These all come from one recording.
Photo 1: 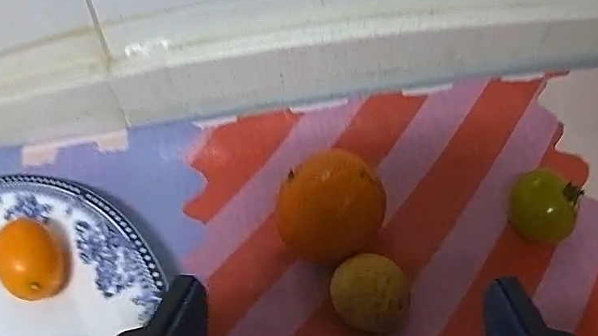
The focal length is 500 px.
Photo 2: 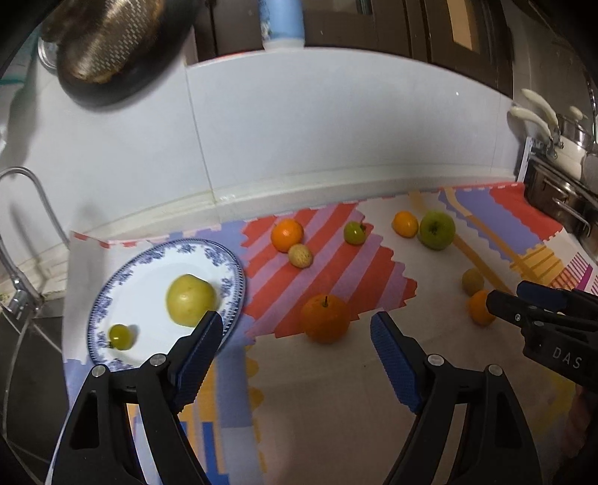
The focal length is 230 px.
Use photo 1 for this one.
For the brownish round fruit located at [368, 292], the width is 2.6 cm.
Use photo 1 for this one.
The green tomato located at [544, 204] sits 16.8 cm from the camera.
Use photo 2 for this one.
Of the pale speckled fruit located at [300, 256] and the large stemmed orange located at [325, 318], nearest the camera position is the large stemmed orange.
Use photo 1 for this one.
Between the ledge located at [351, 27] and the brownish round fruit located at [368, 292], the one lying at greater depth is the ledge.
